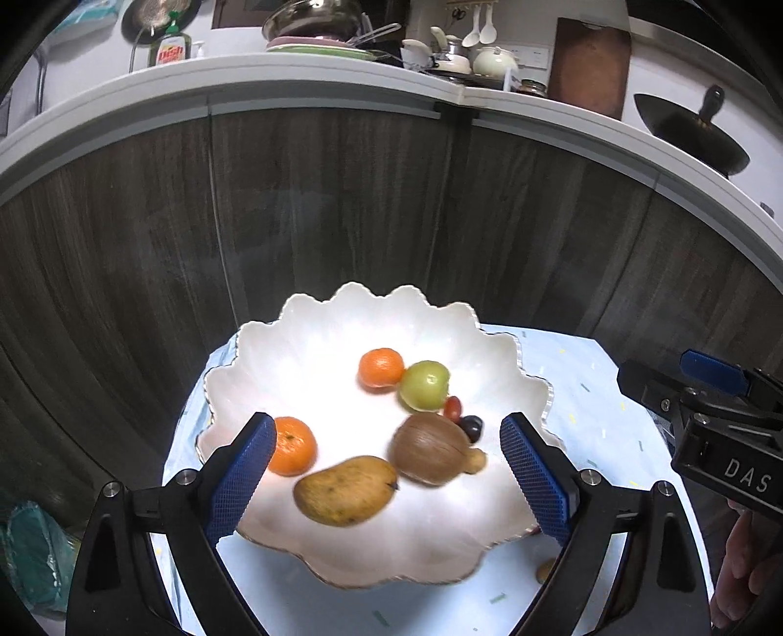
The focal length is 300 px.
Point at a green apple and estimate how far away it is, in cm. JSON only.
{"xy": [425, 385], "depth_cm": 25.5}
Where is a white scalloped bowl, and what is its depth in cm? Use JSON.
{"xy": [372, 298], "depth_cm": 32.2}
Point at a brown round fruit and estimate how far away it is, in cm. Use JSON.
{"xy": [430, 450], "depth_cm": 20.2}
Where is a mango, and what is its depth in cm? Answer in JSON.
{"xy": [347, 489], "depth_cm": 18.2}
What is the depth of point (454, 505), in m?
0.208
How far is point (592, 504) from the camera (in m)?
0.055
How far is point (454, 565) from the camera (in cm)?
13.4
